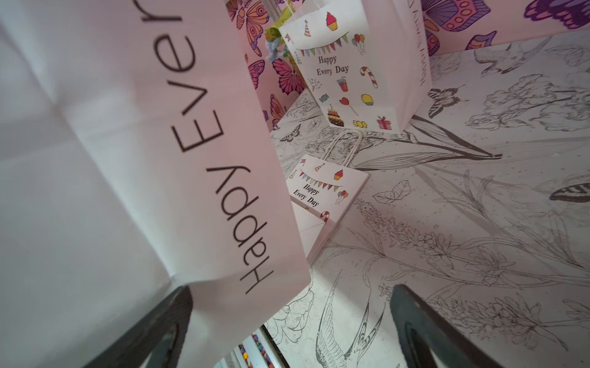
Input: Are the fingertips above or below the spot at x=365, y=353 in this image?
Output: above
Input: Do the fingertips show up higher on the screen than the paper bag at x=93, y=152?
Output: no
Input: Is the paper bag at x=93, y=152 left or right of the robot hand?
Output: left
